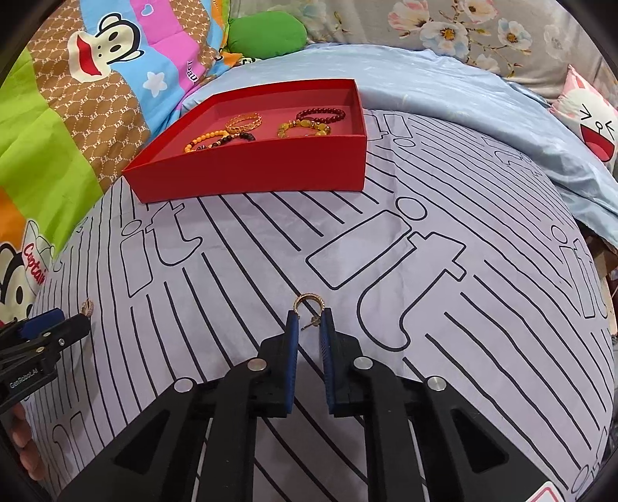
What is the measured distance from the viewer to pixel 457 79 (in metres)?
0.41

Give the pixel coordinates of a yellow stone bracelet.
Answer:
(305, 128)

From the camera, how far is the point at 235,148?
15.9cm

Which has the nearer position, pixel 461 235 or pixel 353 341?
pixel 353 341

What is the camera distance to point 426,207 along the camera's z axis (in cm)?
17.0

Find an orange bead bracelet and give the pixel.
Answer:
(204, 137)

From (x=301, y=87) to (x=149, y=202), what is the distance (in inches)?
10.83

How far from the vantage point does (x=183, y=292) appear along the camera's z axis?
5.74 inches

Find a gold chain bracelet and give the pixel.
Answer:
(244, 122)

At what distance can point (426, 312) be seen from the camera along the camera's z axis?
0.12 metres

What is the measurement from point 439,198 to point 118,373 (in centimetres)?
28.1

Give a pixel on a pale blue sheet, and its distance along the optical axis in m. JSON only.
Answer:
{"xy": [444, 93], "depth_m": 0.296}

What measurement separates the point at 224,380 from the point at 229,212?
14.8 centimetres

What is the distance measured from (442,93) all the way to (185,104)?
0.50 m

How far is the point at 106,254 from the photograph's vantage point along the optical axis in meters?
0.18

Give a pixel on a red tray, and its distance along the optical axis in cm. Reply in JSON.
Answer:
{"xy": [247, 178], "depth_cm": 18.4}

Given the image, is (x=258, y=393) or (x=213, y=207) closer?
(x=258, y=393)

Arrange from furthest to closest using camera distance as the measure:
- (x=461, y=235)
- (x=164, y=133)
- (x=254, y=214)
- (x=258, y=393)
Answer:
(x=164, y=133), (x=254, y=214), (x=461, y=235), (x=258, y=393)

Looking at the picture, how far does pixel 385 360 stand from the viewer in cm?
11.0

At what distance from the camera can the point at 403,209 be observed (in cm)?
17.0

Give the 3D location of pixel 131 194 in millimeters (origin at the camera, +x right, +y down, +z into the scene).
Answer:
(-229, -84, 237)

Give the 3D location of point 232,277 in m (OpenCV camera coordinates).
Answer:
(-0.050, 0.011, 0.149)

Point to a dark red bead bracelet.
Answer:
[321,114]
